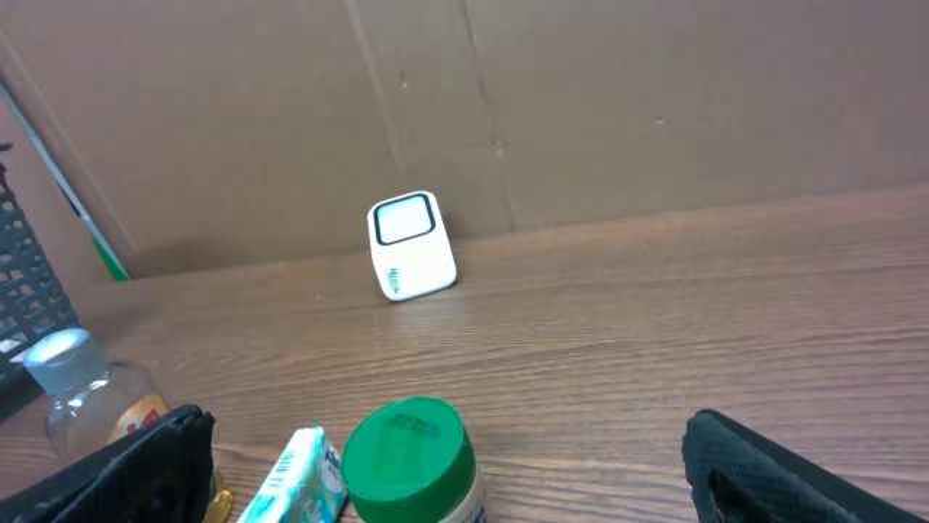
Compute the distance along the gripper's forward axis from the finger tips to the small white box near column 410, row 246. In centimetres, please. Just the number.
42.0
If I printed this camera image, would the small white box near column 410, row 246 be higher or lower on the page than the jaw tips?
higher
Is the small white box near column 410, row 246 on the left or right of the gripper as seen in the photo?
left
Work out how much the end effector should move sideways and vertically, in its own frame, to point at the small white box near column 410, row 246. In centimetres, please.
6.0 left, then 13.7 down
